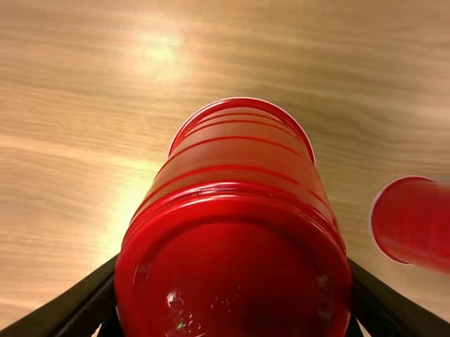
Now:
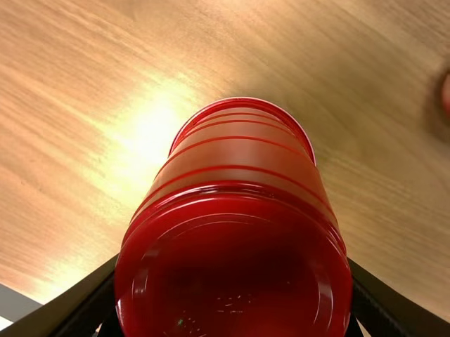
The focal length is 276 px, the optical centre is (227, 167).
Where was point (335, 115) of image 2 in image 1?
hidden
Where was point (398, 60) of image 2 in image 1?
hidden
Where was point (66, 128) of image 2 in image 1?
out of view
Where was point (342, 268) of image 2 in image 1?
on the gripper
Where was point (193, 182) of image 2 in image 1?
moved
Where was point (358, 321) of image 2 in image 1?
on the gripper
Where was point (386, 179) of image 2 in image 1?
hidden
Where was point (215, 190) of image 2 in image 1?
moved
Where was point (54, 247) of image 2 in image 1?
out of view
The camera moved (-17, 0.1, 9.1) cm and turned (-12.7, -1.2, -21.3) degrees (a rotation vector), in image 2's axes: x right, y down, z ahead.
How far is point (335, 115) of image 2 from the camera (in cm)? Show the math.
Same point in image 1: hidden, so can't triangulate
Estimated depth ≈ 19.9 cm
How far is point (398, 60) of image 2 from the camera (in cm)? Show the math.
Same point in image 1: hidden, so can't triangulate
Estimated depth ≈ 18.8 cm
